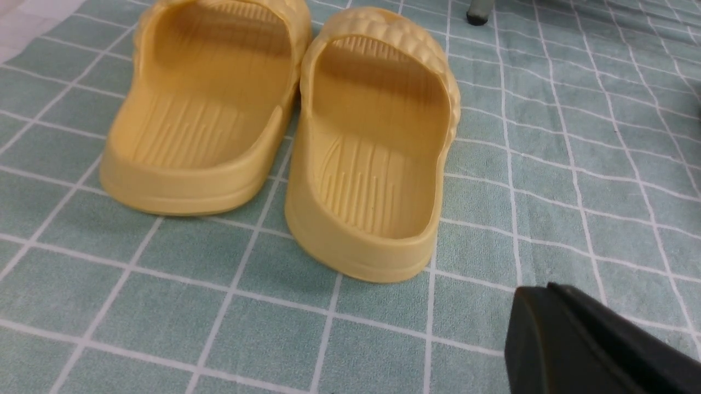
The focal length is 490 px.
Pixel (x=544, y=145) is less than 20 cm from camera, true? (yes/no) no
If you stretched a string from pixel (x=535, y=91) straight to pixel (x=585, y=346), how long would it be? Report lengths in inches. 14.2 in
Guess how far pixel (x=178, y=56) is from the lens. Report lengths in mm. 325 mm
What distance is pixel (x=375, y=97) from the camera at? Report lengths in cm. 34.5 cm
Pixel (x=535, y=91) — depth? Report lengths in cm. 41.5 cm
